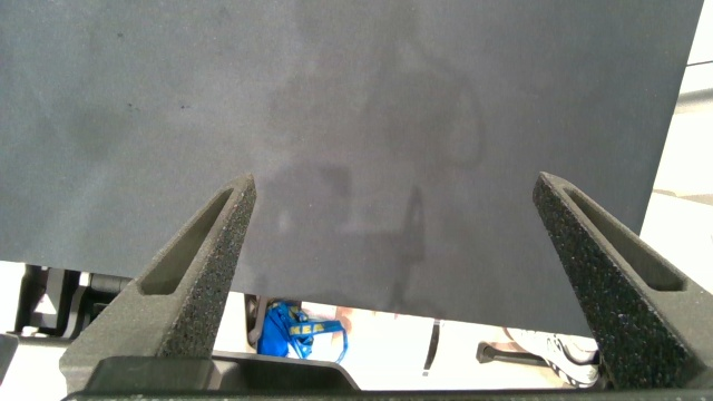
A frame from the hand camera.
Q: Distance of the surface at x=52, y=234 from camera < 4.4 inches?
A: No
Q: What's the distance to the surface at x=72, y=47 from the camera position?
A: Roughly 9.0 inches
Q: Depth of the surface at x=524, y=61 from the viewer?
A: Roughly 10.9 inches
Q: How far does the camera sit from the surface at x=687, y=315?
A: Roughly 2.8 inches
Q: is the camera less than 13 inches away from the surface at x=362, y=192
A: Yes
